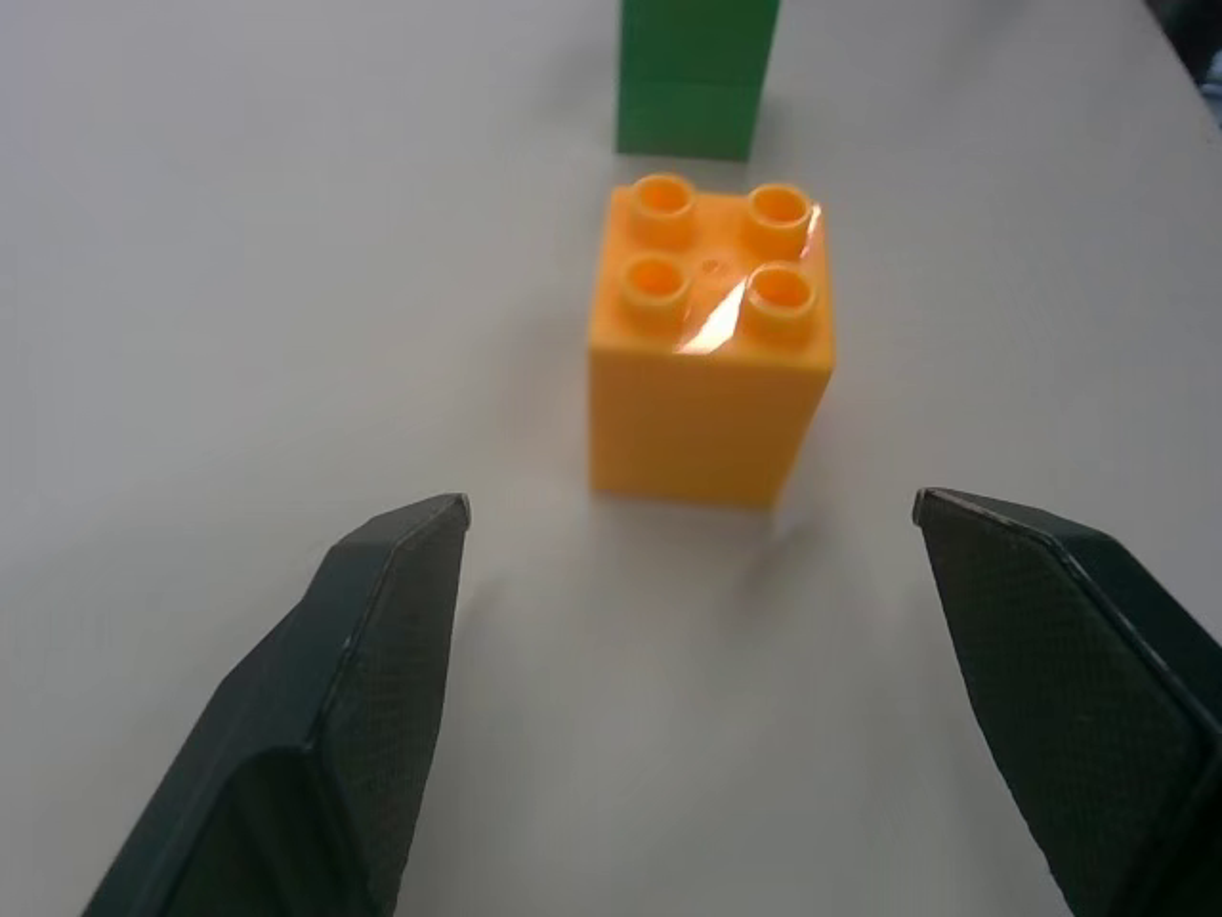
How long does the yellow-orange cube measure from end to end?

~1.8 inches

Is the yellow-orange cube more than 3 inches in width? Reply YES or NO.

NO

